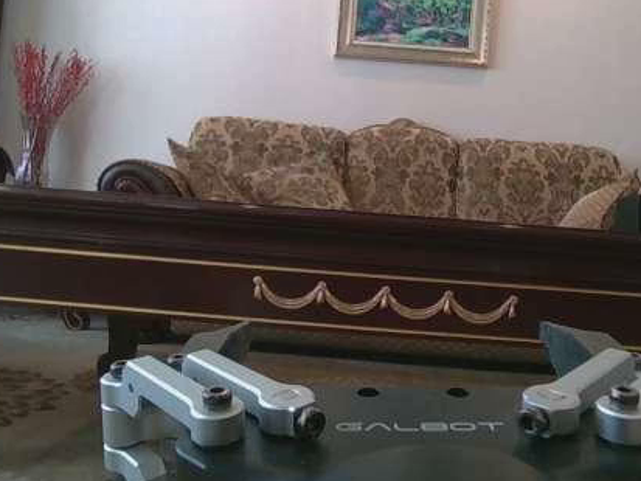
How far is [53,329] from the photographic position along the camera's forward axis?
2.41 metres

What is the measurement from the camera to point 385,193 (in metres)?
2.82

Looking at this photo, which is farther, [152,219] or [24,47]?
[24,47]

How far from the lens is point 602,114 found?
3.03 m

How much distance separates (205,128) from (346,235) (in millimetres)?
2042

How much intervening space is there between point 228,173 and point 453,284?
195.5cm

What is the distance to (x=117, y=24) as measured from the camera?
10.710 ft

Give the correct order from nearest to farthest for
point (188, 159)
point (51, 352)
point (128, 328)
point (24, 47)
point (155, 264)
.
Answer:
point (155, 264) → point (128, 328) → point (51, 352) → point (188, 159) → point (24, 47)

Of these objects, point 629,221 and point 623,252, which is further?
point 629,221

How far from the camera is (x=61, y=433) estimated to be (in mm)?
1367

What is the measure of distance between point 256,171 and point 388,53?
97.0cm

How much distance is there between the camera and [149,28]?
3249mm

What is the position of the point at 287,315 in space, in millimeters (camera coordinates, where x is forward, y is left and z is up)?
(1077, 55, -129)

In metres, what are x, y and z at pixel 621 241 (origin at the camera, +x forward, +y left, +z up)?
(0.981, -0.502, -0.002)

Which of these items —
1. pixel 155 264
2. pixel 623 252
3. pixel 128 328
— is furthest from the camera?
pixel 128 328

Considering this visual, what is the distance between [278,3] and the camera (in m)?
3.18

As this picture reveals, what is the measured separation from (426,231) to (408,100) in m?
2.25

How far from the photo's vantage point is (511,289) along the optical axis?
1.04m

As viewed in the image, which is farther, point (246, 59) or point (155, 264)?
point (246, 59)

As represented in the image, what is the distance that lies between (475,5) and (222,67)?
1378 millimetres

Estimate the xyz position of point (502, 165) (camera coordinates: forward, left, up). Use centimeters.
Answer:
(276.9, -84.6, 35.2)

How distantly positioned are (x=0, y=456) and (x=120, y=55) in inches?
99.01

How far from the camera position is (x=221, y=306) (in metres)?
1.09
